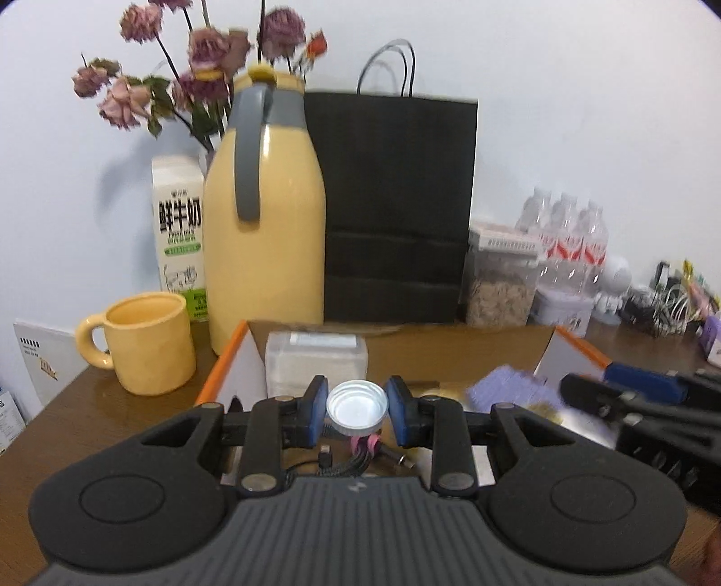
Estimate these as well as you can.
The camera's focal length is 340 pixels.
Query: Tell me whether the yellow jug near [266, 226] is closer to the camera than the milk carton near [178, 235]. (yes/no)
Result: Yes
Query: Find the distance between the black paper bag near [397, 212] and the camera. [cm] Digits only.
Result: 43.7
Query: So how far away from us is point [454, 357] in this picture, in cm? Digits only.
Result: 31.7
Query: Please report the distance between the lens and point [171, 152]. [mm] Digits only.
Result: 505
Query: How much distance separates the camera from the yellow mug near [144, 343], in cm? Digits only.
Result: 26.0
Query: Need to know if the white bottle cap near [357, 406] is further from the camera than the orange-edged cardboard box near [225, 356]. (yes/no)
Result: No
